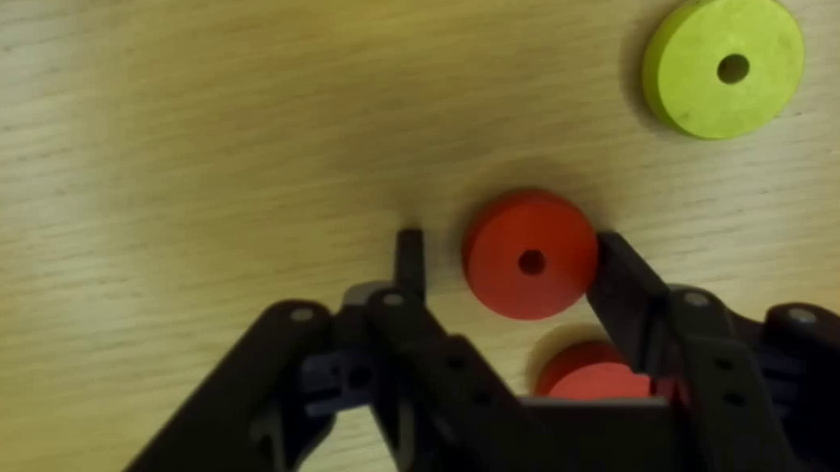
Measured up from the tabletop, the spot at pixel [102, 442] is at zero centimetres.
